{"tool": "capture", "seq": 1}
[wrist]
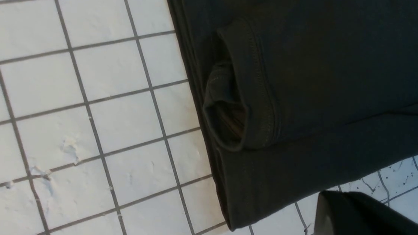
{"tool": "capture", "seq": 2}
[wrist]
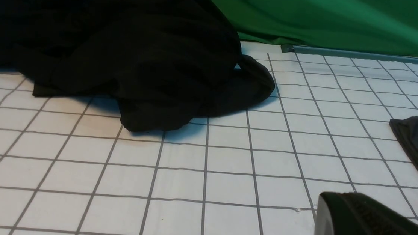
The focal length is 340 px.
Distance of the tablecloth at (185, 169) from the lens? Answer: 0.335 m
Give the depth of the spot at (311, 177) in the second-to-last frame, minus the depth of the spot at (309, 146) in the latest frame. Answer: -0.114 m
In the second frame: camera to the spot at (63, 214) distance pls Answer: 0.280 m
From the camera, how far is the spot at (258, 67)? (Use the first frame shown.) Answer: 0.242 m
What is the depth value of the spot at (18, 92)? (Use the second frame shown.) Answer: 0.433 m
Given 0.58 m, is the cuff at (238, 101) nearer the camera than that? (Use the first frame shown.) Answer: Yep
